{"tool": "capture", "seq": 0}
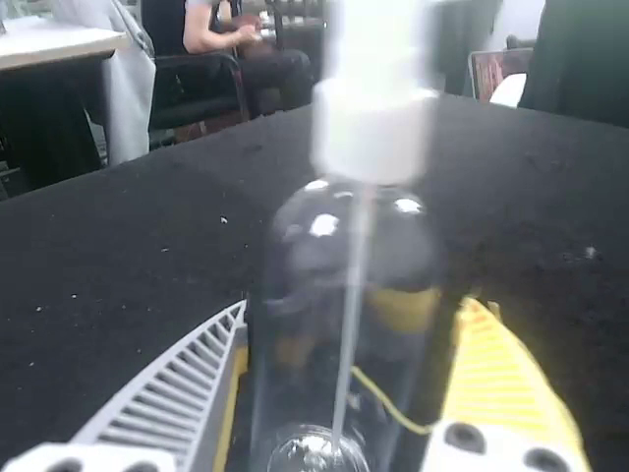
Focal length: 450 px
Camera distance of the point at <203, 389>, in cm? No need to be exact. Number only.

9

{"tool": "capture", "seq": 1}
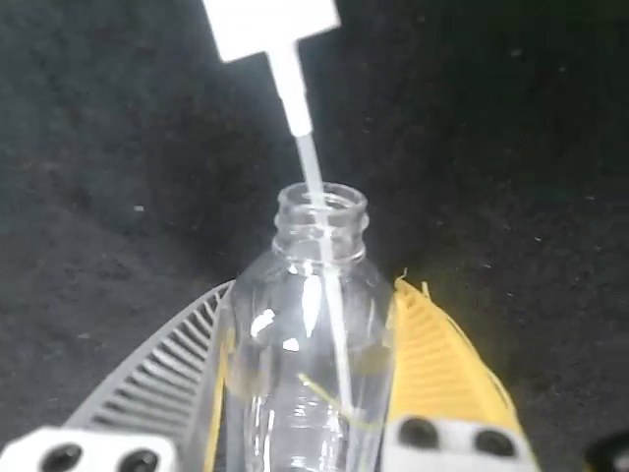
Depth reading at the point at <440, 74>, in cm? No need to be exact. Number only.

10

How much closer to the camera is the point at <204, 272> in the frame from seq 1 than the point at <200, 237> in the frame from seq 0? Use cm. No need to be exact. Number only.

16

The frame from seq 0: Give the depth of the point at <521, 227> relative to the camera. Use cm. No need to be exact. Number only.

28

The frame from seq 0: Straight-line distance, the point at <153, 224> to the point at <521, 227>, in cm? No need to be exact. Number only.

24

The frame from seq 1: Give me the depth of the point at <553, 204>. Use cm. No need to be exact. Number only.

12

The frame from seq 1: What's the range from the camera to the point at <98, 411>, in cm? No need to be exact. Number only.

8

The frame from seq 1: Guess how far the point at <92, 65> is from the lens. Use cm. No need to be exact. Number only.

10

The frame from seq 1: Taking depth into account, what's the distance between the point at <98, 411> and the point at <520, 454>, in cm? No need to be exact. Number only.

7

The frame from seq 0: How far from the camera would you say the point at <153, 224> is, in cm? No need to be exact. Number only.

31

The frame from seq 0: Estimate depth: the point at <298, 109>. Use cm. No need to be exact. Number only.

51

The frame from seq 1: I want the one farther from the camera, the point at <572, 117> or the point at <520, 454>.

point at <572, 117>

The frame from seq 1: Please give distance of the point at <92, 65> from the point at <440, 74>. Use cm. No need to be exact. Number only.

8

